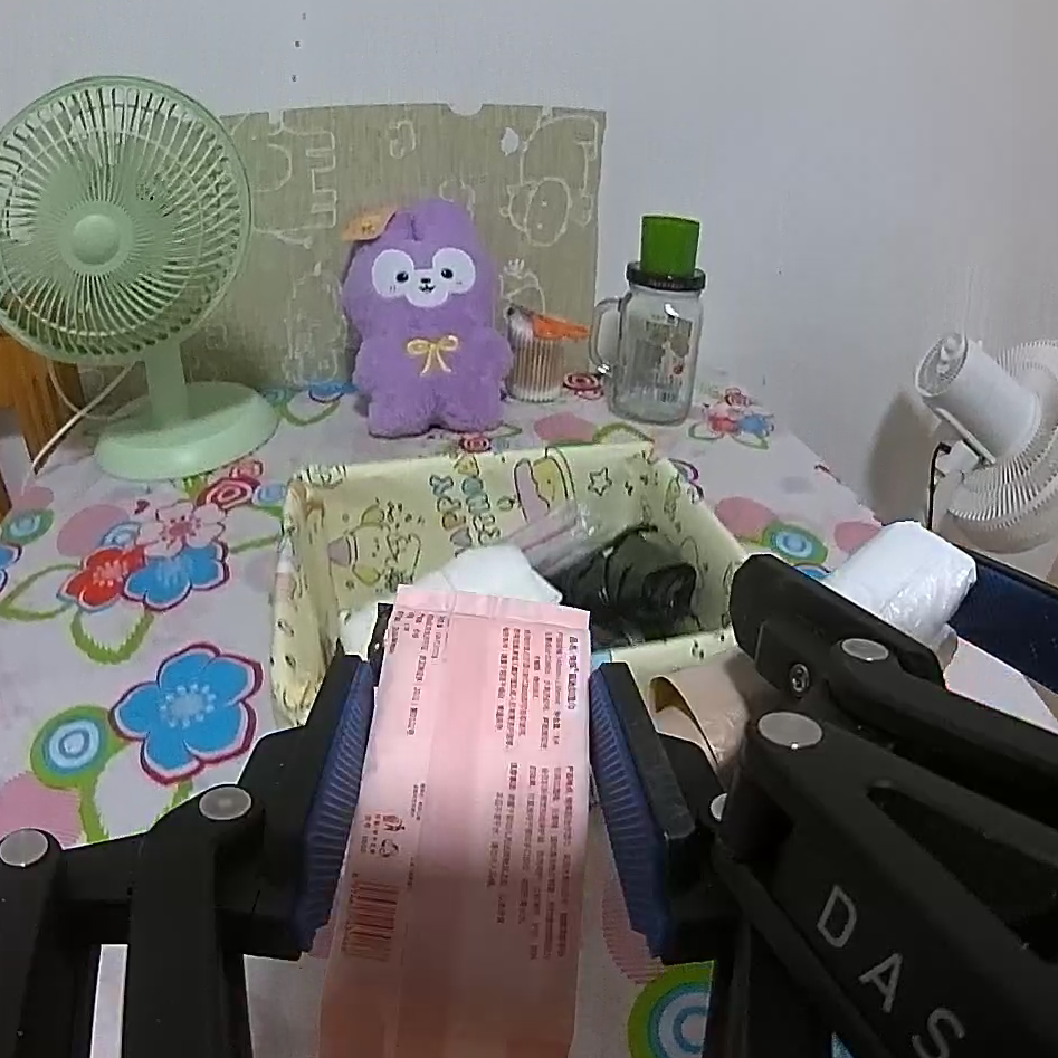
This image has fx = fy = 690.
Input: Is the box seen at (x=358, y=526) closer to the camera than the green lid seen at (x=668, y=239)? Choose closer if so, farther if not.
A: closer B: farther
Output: A
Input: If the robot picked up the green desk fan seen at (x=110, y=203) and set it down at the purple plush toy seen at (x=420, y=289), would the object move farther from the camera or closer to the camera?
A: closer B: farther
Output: B
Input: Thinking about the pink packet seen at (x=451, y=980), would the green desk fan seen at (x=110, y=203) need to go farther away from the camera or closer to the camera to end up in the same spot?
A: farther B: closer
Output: B
